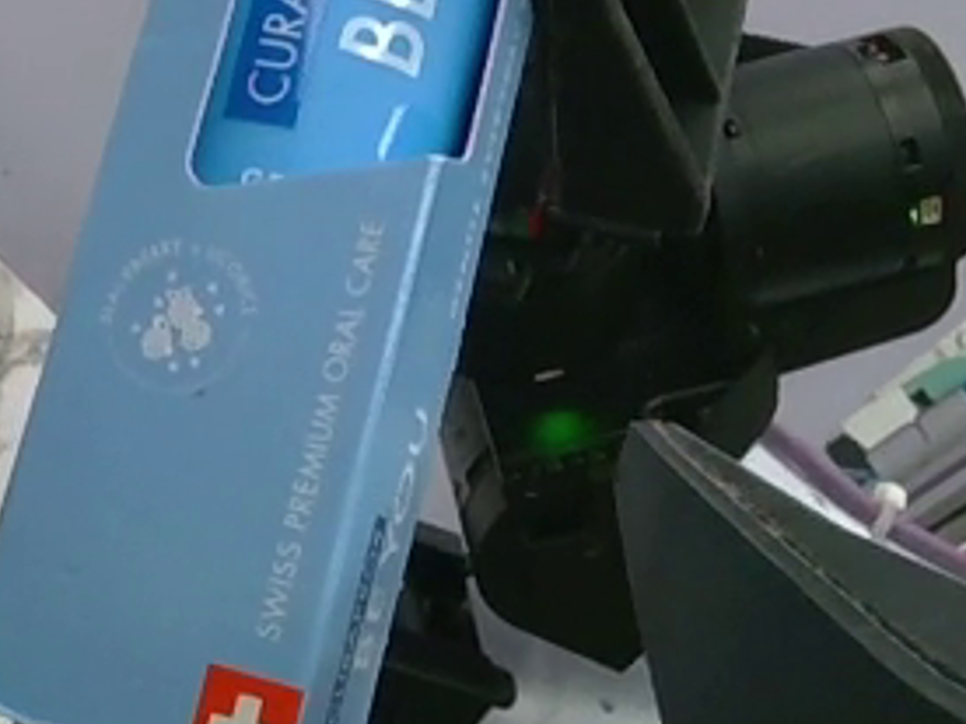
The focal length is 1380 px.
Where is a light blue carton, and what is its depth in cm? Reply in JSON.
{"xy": [194, 578], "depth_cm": 12.8}
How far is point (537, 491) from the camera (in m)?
0.319
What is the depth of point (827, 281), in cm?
30.2
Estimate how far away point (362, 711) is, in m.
0.135
